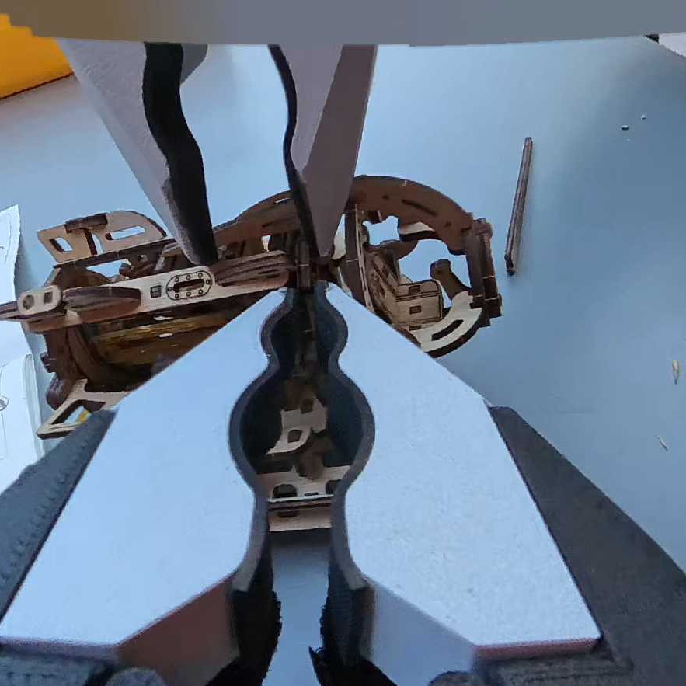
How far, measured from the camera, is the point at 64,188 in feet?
1.247

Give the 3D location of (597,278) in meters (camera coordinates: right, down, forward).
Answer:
(0.095, -0.025, 0.243)

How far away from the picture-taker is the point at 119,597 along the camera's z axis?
2.65 inches

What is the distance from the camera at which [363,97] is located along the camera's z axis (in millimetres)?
132

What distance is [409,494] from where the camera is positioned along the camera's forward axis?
0.268 feet

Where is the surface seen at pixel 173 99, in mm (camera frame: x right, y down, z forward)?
(-40, -56, 142)

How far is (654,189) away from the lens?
0.887 feet

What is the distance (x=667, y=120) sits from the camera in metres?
0.301

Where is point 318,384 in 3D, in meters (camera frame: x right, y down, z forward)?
(-0.007, 0.010, 0.158)

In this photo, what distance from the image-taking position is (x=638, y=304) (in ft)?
0.755

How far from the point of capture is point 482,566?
72 mm

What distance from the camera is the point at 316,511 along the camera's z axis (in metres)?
0.173
